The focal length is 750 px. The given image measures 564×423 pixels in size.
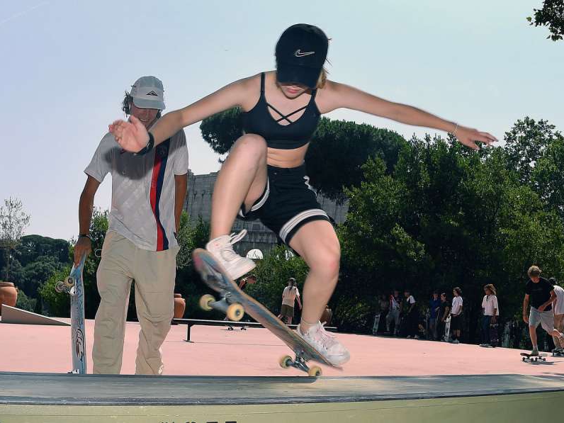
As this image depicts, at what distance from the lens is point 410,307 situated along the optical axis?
1021 inches

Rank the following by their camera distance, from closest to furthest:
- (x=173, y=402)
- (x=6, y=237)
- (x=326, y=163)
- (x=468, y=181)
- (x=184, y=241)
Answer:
1. (x=173, y=402)
2. (x=326, y=163)
3. (x=184, y=241)
4. (x=468, y=181)
5. (x=6, y=237)

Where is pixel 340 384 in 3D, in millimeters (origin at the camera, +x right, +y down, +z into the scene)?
(353, 1045, 4535)

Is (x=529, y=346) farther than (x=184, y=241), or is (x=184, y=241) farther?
(x=529, y=346)

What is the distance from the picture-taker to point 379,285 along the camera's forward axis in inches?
1214

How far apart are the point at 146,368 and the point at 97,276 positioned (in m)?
0.74

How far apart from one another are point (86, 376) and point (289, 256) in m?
18.4

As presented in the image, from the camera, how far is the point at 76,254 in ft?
17.2

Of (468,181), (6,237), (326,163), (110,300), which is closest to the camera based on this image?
(110,300)

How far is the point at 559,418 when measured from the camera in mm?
4832

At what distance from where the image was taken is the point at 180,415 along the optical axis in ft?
10.8

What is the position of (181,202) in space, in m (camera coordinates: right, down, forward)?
(-0.71, -0.06, 5.28)

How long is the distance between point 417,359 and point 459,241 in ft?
58.0

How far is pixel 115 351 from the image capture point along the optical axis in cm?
514

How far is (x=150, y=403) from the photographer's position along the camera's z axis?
3207 millimetres

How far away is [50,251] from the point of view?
75.2 metres

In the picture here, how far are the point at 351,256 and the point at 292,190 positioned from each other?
23.5 metres

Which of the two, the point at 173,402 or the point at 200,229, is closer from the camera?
the point at 173,402

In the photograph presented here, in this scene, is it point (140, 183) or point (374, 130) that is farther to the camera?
point (374, 130)

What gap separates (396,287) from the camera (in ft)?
101

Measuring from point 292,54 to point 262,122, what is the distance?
21.6 inches

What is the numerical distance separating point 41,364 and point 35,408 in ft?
23.5

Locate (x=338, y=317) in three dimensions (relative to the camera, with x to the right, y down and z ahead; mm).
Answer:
(2416, 4527, 32188)
